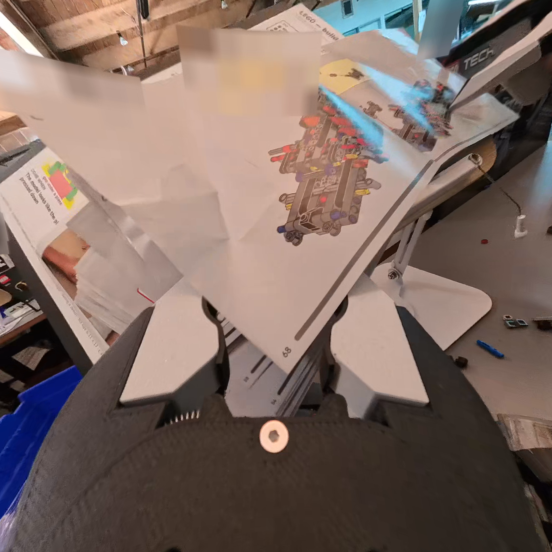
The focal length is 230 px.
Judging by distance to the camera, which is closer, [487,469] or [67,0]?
[487,469]

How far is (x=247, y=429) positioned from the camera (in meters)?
0.050

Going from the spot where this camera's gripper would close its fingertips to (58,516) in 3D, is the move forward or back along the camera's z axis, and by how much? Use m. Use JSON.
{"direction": "back", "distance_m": 0.110}

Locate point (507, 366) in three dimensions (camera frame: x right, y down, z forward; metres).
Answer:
(0.229, 0.090, 0.229)

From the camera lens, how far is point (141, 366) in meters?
0.068

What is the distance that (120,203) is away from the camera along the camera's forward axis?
0.084 m

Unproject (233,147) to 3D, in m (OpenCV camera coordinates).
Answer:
(-0.024, -0.072, 0.130)

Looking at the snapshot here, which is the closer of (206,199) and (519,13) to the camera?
(206,199)

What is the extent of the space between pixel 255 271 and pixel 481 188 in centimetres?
61.1

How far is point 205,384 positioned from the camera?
0.068m

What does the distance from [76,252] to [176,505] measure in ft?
0.733

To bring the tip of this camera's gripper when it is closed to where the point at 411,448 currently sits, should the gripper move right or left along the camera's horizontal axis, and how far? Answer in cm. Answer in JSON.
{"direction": "right", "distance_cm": 2.8}

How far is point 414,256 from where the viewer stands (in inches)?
15.98

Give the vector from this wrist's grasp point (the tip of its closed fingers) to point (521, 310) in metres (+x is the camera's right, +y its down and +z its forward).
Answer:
(0.281, 0.055, 0.113)

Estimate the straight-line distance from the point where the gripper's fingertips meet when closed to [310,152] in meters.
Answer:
0.063

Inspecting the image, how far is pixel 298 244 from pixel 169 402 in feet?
0.245

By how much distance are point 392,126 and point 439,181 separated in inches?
2.55

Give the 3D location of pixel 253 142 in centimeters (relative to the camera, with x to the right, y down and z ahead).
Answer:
(-1.3, -7.9, 13.6)

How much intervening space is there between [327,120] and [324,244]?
4.29 inches

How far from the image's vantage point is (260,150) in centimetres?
13.3

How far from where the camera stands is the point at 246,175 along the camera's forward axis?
4.73 inches

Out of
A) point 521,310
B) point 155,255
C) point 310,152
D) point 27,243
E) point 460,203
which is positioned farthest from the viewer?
point 460,203

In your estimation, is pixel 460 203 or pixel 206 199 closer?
pixel 206 199

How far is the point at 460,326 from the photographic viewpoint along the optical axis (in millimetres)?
275

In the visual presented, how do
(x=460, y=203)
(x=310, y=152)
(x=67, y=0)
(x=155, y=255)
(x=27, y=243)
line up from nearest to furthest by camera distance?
(x=310, y=152) → (x=155, y=255) → (x=27, y=243) → (x=460, y=203) → (x=67, y=0)

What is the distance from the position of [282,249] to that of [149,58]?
7.138 metres

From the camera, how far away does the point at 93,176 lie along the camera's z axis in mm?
86
